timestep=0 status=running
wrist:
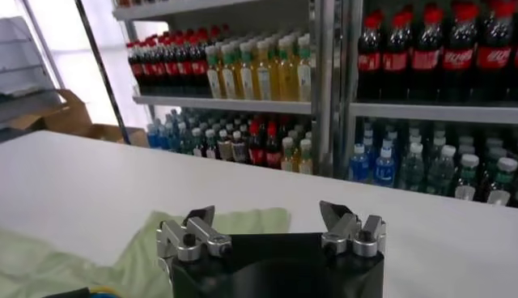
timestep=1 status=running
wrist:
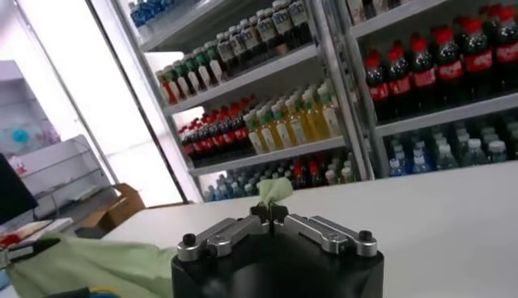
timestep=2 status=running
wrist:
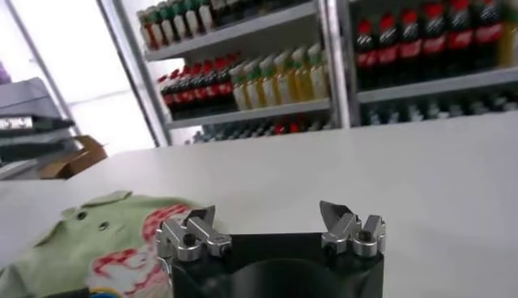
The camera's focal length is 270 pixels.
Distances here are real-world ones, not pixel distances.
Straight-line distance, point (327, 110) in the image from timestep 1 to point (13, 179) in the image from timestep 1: 62 inches.
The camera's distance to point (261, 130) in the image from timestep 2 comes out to 54 inches.
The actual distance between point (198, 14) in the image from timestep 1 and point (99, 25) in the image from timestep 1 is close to 19 inches.
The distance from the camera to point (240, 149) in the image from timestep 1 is 52 inches.
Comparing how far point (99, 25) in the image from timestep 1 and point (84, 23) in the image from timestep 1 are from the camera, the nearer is point (99, 25) in the image from timestep 1.
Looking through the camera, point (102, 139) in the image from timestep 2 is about 109 inches away.
